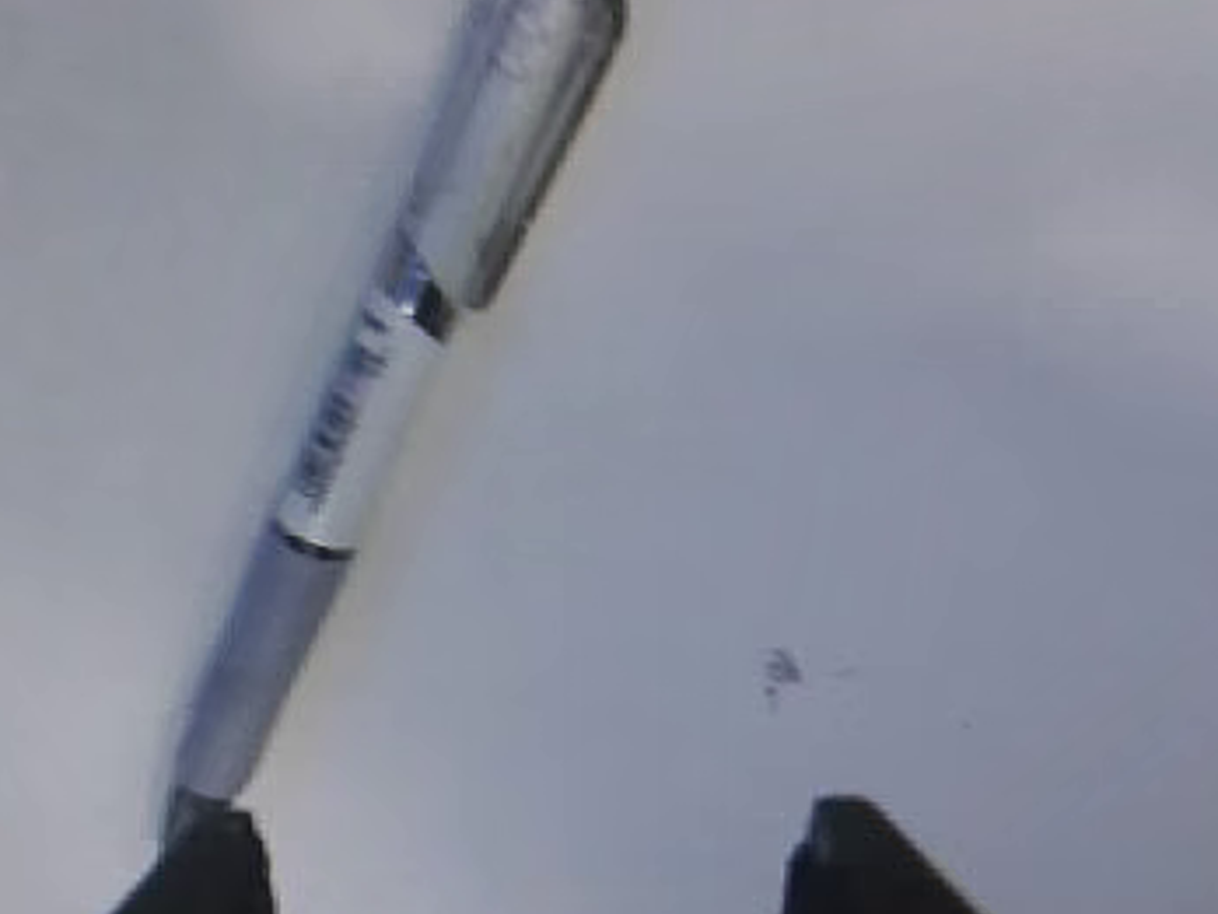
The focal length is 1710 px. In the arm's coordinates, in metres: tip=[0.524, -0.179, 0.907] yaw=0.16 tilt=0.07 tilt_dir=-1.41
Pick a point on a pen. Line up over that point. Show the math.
Pen: pixel (407, 351)
Spot straight below the gripper: (502, 295)
Error right in the picture: about -0.012 m
Error up in the picture: about -0.005 m
Picture right, in the arm's axes = (cos(yaw), sin(yaw)) = (cos(0.16), sin(0.16)) = (0.987, 0.159)
Picture up, in the arm's axes = (-sin(yaw), cos(yaw)) = (-0.159, 0.987)
Move = error right * picture right + error up * picture up = -0.012 * (0.987, 0.159) + (-0.005) * (-0.159, 0.987) = (-0.011, -0.007) m
Goal = tip + move = (0.524, -0.179) + (-0.011, -0.007) = (0.513, -0.186) m
Distance to move = sqrt((-0.011)^2 + (-0.007)^2) = 0.013 m
Lined up already (within 0.02 m)? 0.013 < 0.02, so yes
